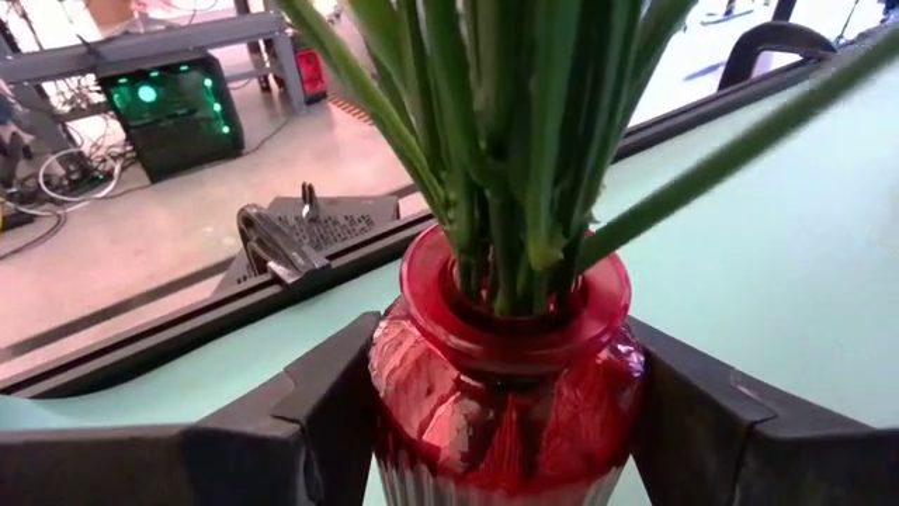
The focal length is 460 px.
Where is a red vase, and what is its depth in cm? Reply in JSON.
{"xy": [502, 368], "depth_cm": 7.0}
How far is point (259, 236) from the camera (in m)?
0.267
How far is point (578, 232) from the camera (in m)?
0.066
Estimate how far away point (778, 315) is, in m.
0.234
